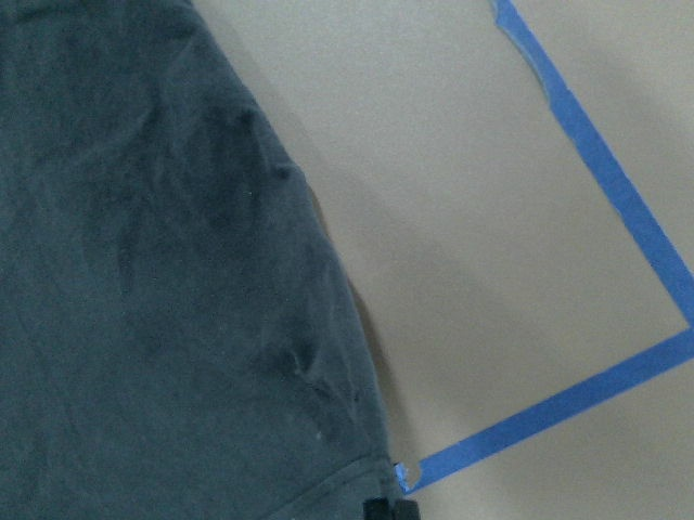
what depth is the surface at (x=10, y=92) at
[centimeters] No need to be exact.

roughly 25 cm

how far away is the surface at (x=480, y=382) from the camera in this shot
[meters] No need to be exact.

roughly 0.20 m

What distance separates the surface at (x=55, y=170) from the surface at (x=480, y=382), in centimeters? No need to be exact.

roughly 22 cm

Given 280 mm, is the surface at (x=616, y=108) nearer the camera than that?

yes

